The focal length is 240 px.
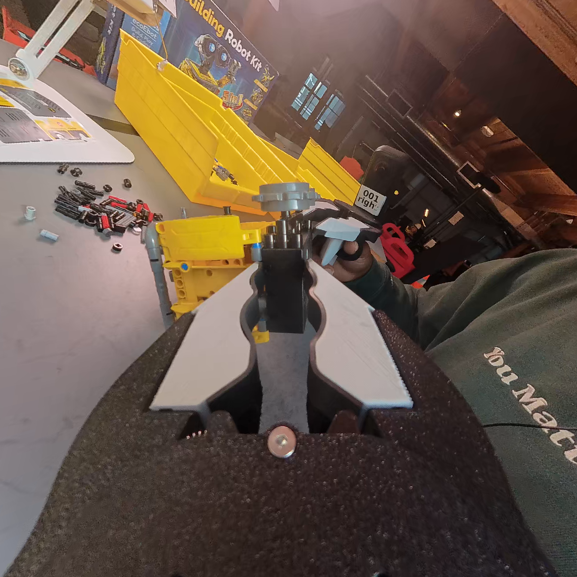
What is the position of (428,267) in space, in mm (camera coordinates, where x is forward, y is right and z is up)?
(1258, 729, 107)

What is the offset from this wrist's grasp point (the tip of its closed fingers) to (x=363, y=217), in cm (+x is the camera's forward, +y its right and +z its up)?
(15.6, 9.6, 7.6)

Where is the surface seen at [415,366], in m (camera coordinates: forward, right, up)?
(0.074, 0.039, -0.024)

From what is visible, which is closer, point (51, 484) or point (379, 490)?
point (379, 490)

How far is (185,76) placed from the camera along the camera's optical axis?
46.7 cm

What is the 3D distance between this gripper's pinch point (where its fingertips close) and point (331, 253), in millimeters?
139

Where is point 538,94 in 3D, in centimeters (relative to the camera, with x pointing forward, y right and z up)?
(277.6, 286.2, 222.4)

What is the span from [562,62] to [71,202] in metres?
4.476

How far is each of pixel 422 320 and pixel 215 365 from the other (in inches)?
16.19

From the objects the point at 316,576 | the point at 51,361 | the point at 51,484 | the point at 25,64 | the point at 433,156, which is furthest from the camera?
the point at 433,156

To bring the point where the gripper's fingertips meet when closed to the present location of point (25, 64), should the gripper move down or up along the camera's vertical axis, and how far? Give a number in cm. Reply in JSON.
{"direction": "up", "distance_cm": 24.1}

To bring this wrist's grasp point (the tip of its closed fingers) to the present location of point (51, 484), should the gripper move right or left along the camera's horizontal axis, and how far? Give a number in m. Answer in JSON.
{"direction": "left", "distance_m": 0.111}

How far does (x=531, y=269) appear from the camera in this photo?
11.92 inches

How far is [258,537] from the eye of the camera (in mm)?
40

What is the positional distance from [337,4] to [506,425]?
2.625 ft

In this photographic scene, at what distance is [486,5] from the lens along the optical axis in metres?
2.667

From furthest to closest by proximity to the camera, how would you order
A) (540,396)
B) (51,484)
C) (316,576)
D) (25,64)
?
(25,64) > (540,396) > (51,484) > (316,576)

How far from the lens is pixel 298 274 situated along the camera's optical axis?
13.8 cm

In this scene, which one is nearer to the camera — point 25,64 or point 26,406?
point 26,406

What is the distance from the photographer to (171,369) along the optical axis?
0.236ft

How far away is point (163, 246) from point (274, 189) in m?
0.079

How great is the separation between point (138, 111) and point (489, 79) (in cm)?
435.4

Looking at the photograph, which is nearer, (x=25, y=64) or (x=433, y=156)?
(x=25, y=64)

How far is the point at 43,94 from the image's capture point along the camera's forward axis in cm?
30.4

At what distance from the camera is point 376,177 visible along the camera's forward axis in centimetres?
31.9

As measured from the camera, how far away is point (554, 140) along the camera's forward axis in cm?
288.7

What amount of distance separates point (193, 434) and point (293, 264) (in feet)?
0.310
